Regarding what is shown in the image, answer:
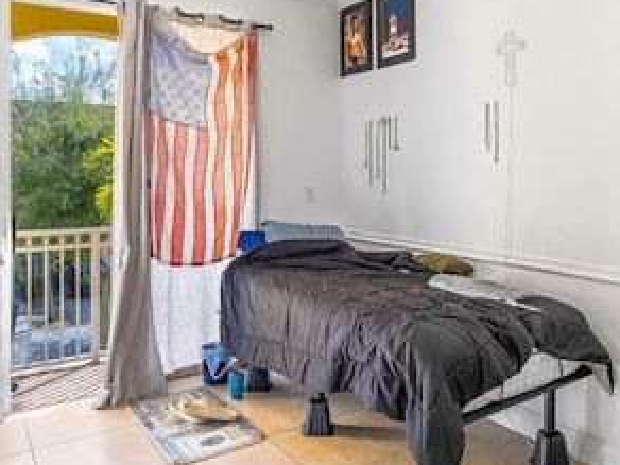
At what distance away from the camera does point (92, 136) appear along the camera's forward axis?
4.57 metres

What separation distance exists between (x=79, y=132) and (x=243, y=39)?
1606 mm

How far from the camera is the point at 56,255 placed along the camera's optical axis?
14.1ft

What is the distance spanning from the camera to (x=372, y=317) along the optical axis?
2455 mm

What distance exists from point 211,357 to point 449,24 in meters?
2.47

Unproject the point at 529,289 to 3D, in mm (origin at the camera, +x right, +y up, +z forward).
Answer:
(1112, -276, 2940)

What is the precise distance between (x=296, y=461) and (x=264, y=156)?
6.68ft

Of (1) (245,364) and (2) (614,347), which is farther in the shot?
(1) (245,364)

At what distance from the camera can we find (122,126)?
341cm

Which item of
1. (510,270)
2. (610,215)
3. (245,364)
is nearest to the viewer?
(610,215)

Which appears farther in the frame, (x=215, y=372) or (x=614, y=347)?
(x=215, y=372)

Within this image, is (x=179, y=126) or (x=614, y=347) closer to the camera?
(x=614, y=347)

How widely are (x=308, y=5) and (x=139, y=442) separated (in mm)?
3012

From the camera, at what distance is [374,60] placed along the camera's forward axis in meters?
3.90

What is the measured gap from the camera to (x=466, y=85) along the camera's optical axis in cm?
321

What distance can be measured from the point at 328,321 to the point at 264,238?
46.2 inches

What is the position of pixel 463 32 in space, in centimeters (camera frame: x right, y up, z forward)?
(88, 114, 318)

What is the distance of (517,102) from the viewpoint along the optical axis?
2913 millimetres

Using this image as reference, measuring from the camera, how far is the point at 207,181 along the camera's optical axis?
3769mm

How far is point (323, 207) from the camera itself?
4330mm

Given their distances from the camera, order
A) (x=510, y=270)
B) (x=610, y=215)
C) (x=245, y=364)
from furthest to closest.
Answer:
(x=245, y=364) → (x=510, y=270) → (x=610, y=215)

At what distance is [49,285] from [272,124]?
196cm

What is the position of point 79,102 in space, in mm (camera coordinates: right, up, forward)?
(-1764, 1016, 4496)
